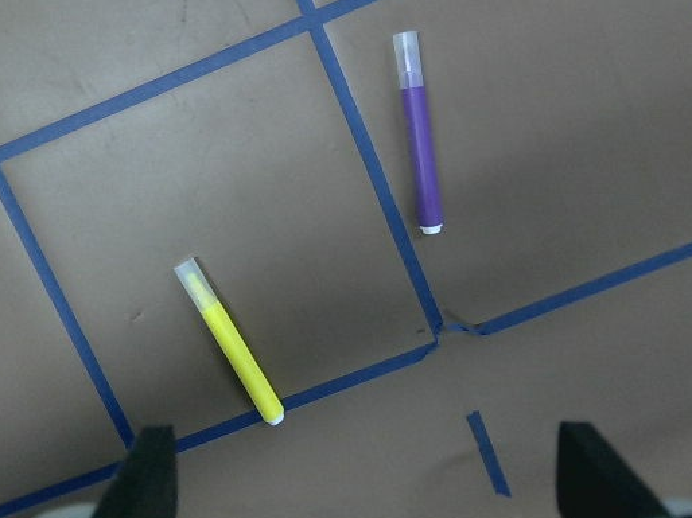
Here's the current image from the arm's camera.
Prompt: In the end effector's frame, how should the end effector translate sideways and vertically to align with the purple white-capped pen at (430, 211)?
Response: Right 2.4 inches and up 1.1 inches

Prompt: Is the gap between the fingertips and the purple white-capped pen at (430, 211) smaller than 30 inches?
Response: Yes

